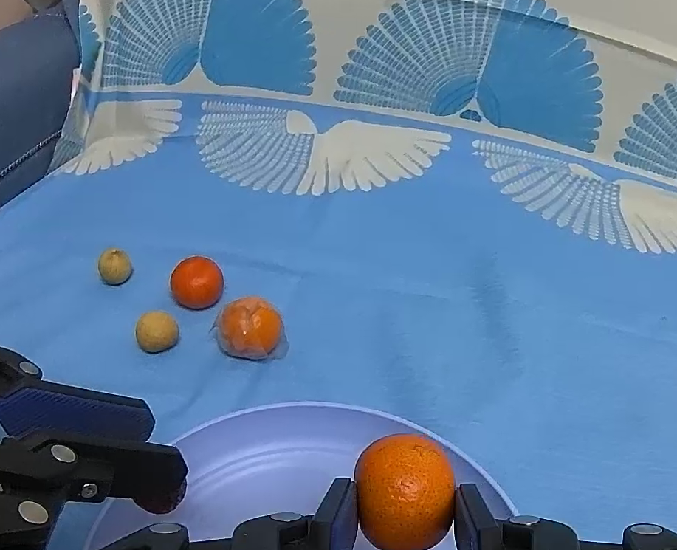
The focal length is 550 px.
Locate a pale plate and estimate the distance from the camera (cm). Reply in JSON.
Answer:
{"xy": [263, 447], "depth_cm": 26.4}

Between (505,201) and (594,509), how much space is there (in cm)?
30.1

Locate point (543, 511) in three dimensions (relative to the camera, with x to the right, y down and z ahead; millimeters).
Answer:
(101, 116, 241)

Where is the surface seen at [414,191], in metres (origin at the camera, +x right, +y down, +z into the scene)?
(0.066, -0.075, 0.488)

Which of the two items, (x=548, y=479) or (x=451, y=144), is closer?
(x=548, y=479)

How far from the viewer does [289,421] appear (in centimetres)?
26.8

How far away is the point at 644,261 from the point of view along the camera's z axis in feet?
1.352

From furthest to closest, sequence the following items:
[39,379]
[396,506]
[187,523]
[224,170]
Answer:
[224,170]
[187,523]
[39,379]
[396,506]

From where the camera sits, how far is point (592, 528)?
23.0cm

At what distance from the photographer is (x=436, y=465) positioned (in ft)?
0.455

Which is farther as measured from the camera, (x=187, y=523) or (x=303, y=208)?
(x=303, y=208)

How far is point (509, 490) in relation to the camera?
0.252 m

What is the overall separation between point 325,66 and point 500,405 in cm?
41.9

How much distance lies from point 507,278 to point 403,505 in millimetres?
286

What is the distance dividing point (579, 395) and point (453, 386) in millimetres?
77

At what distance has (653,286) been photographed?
385 mm

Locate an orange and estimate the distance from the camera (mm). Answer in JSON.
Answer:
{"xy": [403, 492], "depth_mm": 132}

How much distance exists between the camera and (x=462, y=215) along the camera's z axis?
458 millimetres

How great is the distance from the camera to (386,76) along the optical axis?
0.560 metres
